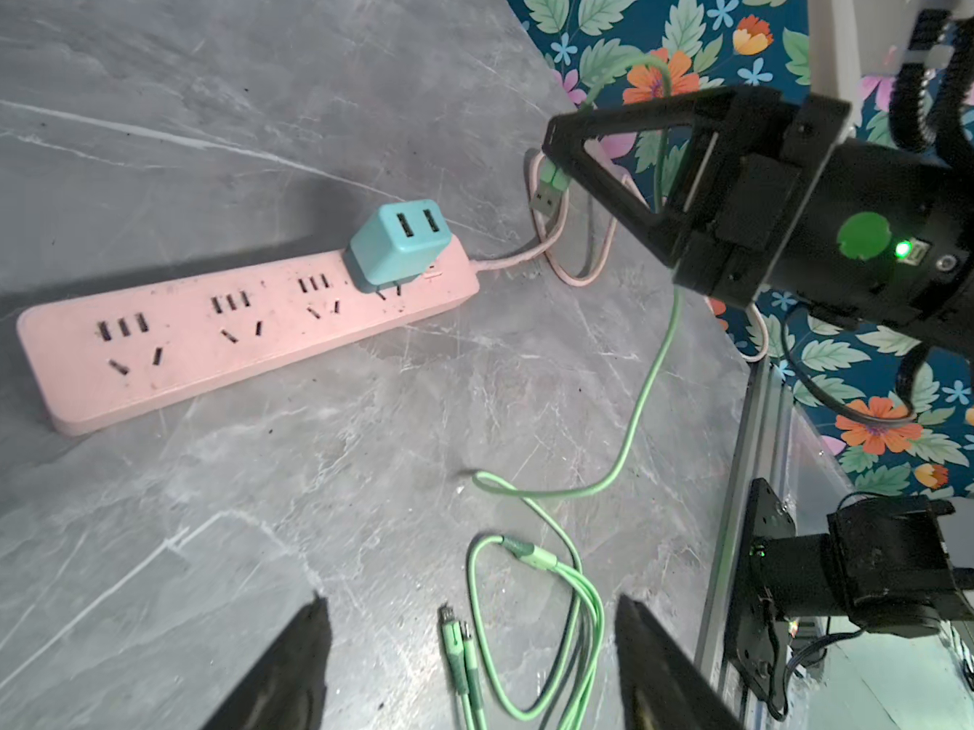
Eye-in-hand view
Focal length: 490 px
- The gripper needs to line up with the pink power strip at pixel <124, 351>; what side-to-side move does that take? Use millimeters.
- left by 139 millimeters
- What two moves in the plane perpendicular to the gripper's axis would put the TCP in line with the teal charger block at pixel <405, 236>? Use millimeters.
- left by 38 millimeters, up by 26 millimeters
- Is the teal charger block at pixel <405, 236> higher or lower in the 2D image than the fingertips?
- higher
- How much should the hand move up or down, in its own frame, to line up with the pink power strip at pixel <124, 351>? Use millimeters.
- up by 2 millimeters
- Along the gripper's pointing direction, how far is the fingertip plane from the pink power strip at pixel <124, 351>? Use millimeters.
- 107 millimeters
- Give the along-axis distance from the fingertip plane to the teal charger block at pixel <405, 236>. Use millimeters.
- 176 millimeters
